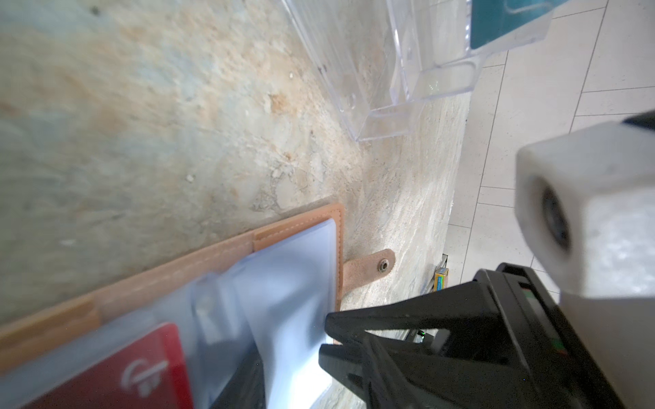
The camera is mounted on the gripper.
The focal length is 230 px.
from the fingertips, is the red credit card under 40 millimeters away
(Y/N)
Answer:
N
